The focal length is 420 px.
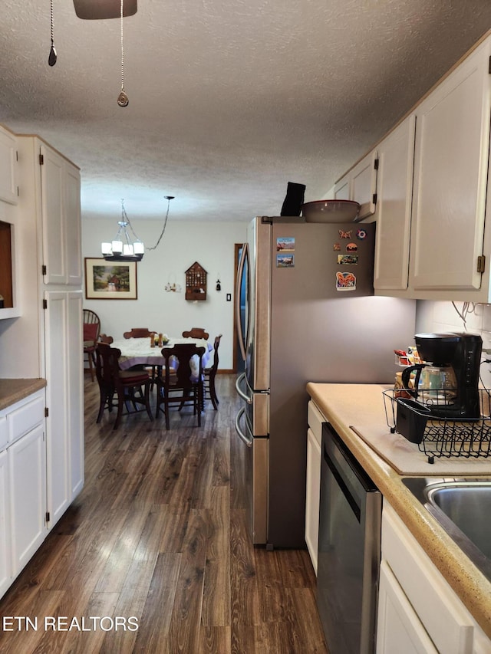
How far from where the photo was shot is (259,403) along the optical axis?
2318mm

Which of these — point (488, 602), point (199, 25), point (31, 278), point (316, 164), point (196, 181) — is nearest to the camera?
point (488, 602)

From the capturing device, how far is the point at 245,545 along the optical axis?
7.92ft

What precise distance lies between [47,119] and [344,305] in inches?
86.6

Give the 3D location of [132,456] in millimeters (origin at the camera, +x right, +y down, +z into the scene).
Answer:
(-981, 1124, 3623)

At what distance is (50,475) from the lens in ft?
7.60

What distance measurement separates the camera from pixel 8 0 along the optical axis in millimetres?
1513

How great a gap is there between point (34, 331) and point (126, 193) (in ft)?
9.96

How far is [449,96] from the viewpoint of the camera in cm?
142

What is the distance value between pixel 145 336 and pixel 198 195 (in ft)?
7.04

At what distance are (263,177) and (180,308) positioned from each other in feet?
11.3

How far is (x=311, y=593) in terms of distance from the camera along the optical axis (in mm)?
2041

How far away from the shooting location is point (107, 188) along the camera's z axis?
15.0 feet

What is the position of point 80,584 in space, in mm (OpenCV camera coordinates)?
(-813, 1273, 2064)

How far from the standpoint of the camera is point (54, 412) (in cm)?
238

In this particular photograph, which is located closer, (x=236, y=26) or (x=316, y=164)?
(x=236, y=26)

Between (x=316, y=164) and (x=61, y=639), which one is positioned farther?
(x=316, y=164)

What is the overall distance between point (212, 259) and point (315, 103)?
15.3ft

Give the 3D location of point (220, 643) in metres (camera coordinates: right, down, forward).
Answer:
(-0.10, 1.32, 1.74)

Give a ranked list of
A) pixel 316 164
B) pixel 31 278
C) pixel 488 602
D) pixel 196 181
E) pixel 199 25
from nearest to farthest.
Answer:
pixel 488 602, pixel 199 25, pixel 31 278, pixel 316 164, pixel 196 181

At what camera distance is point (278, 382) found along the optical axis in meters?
2.30

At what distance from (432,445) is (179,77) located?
2.02 metres
